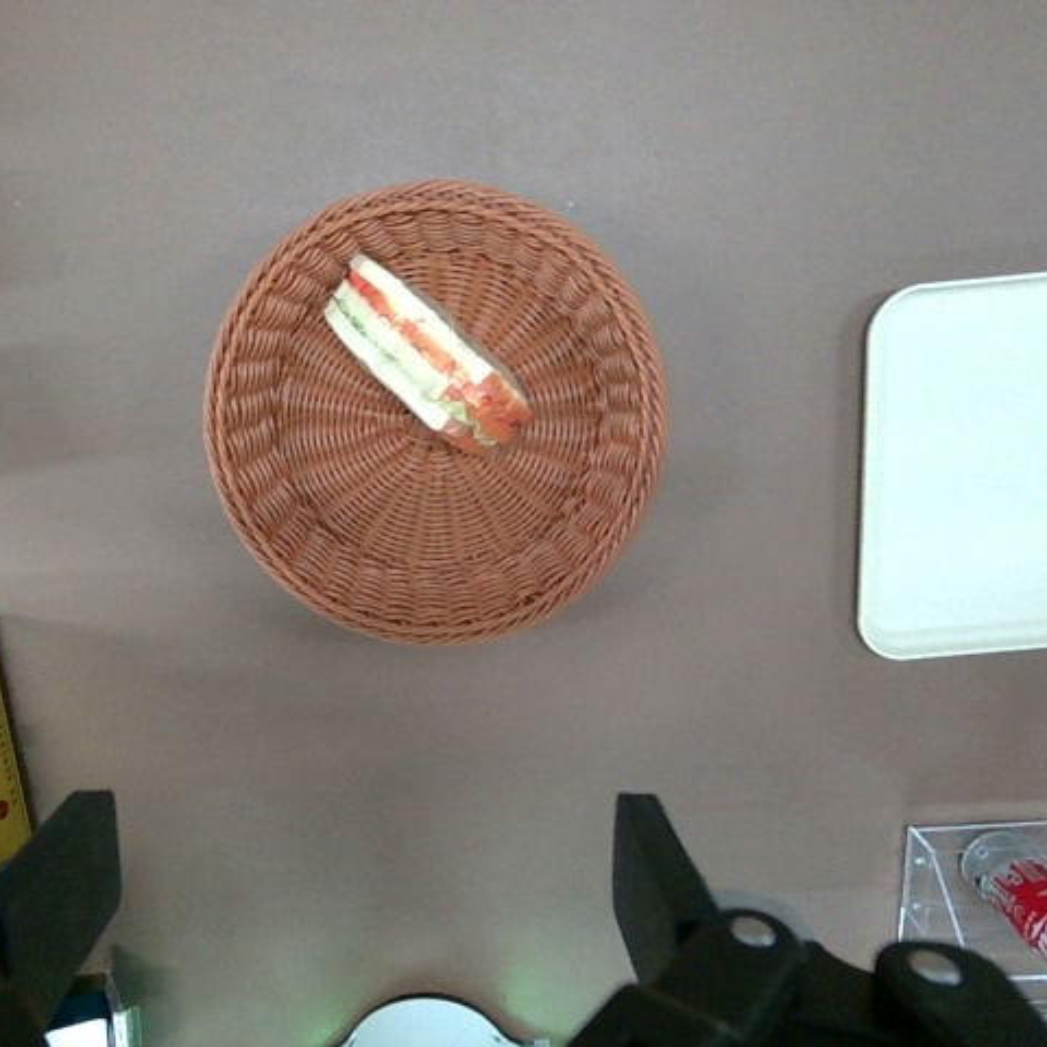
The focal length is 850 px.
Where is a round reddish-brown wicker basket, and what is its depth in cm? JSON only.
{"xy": [299, 513], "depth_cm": 59.1}
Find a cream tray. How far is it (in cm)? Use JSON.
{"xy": [997, 459], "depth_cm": 58.4}
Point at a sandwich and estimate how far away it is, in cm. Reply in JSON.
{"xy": [430, 354], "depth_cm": 46.7}
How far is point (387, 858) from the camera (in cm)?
68.3
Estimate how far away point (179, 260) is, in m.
0.567
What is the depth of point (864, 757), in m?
0.647
